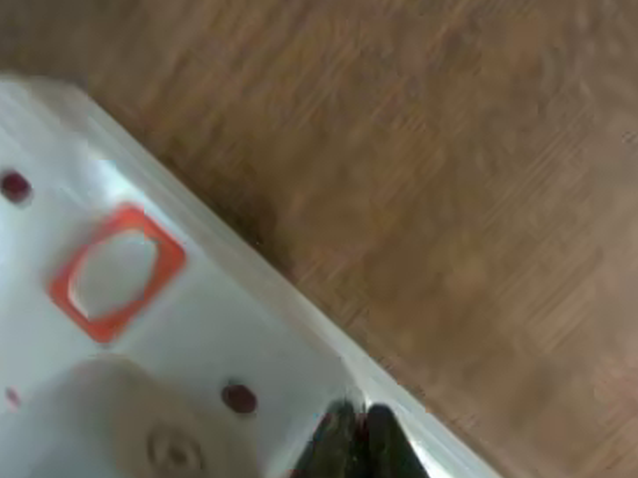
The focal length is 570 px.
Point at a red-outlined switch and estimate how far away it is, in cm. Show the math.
Pixel: (129, 220)
Edges: (72, 319), (158, 227)
Span in the image = √((158 − 72)² + (319 − 227)²) = 126 px
Physical span ≈ 2.3 cm
Distance from the camera = focal length × physical span / span in the image = 570 × 2.3 / 126 = 10.4 cm
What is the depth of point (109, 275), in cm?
10.0
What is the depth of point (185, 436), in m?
0.091
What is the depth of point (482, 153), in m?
0.112
